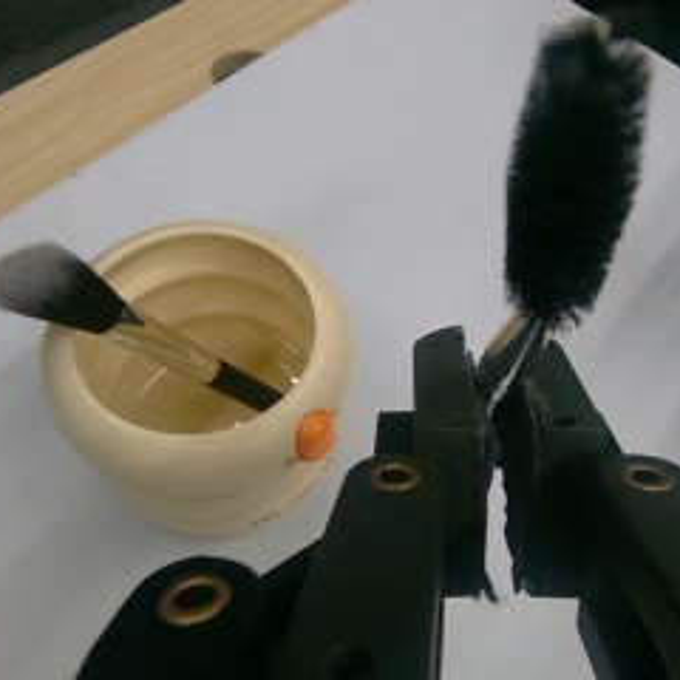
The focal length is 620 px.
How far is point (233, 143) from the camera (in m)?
0.37
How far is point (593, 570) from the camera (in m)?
0.07
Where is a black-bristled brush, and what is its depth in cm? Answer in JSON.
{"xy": [46, 287], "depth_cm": 17.6}
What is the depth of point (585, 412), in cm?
8.6
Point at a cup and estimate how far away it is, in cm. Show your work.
Location: (208, 463)
Endpoints: (103, 473), (311, 264)
Span in the image = √((311 − 103)² + (473 − 264)²) = 295 px
Real span ≈ 9.6 cm
Distance = focal length × real span / span in the image = 620 × 9.6 / 295 = 20.2 cm
